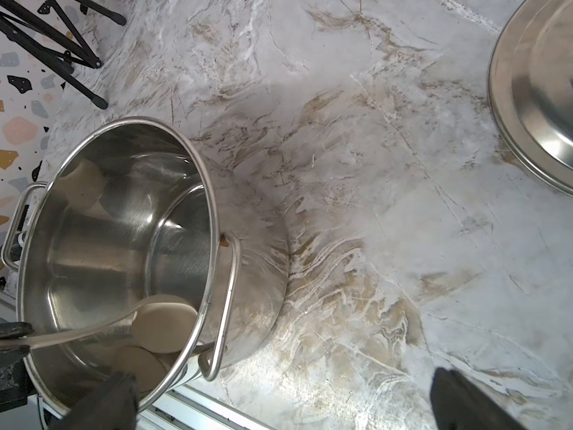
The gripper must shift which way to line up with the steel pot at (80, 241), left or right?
Left.
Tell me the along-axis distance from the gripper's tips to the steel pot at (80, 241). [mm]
283 mm.
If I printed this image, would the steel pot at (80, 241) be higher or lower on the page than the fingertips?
Higher.
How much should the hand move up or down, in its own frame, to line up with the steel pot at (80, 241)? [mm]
131 mm down.
